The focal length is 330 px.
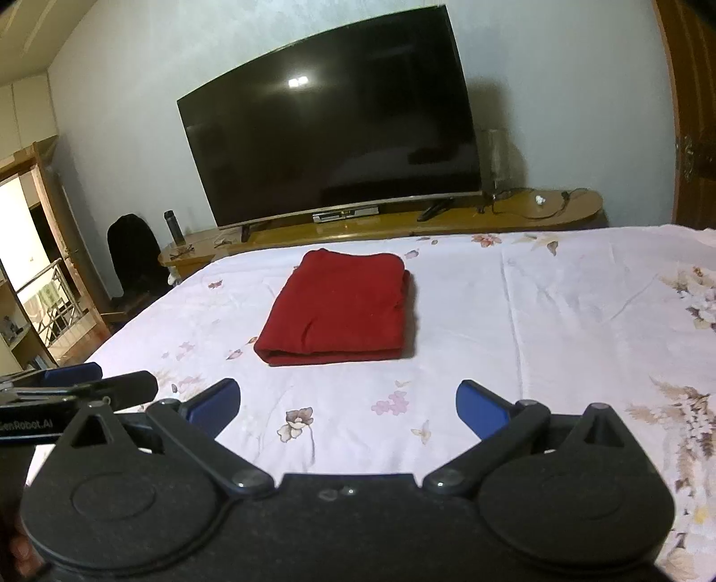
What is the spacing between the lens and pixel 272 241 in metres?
1.290

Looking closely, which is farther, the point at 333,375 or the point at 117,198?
the point at 117,198

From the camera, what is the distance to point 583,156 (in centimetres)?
101.2

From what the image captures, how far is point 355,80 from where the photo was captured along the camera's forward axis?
3.032ft

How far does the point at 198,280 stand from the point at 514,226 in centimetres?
91.4

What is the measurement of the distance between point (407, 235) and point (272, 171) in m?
0.604

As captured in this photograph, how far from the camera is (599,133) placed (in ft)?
3.040

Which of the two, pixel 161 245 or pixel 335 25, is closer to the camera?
pixel 335 25

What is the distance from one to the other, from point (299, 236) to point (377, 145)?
464mm

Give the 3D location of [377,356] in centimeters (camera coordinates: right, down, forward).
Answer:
(3.0, 6.4, 41.4)

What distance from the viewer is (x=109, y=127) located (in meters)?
1.613

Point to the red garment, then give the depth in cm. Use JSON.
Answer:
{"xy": [340, 309], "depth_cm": 48.8}

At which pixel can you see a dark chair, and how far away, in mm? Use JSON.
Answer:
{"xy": [132, 255], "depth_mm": 2045}

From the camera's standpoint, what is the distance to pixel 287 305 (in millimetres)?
514

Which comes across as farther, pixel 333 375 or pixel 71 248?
pixel 71 248

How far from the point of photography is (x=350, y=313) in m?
0.475

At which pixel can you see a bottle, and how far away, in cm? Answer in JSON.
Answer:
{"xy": [172, 226], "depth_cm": 169.9}

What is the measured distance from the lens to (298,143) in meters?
1.119

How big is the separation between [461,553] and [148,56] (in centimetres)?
231.7

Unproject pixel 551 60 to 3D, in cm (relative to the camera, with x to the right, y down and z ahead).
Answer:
(76.4, -94.1, 84.3)
